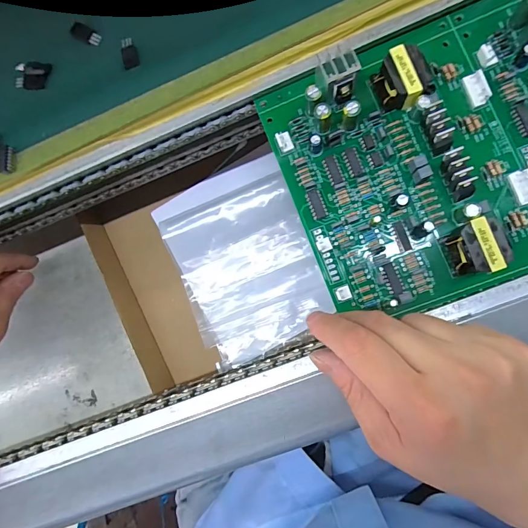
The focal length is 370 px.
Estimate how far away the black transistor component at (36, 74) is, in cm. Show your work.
Endpoints: (14, 68), (52, 68)
Physical size: about 2.7 cm
Apparent size = 52 - 14 = 38 px
Depth = focal length * physical size / apparent size = 370 * 2.7 / 38 = 26.3 cm
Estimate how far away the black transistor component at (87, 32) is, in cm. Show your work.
Endpoints: (71, 26), (101, 41)
Physical size: about 2.4 cm
Apparent size = sqrt((101 - 71)^2 + (41 - 26)^2) = 34 px
Depth = focal length * physical size / apparent size = 370 * 2.4 / 34 = 26.1 cm
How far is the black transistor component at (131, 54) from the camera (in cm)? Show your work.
Endpoints: (126, 38), (132, 69)
Physical size: about 2.1 cm
Apparent size = sqrt((132 - 126)^2 + (69 - 38)^2) = 32 px
Depth = focal length * physical size / apparent size = 370 * 2.1 / 32 = 24.3 cm
